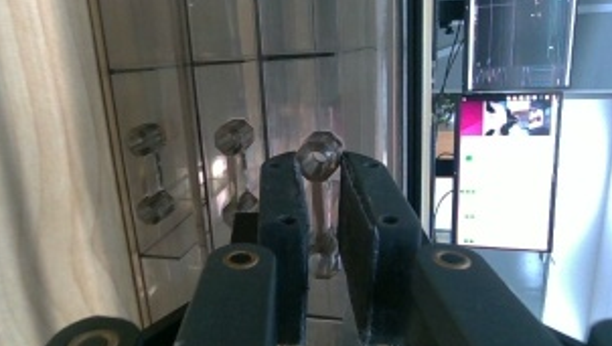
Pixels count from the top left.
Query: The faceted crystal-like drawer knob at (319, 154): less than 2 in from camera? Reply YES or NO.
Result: NO
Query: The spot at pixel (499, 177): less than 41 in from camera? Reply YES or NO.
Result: NO
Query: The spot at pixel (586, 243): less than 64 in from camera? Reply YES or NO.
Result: NO
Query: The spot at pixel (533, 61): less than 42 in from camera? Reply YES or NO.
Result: NO
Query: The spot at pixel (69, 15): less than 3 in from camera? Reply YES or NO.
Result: NO
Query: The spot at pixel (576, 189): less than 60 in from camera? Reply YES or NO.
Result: NO
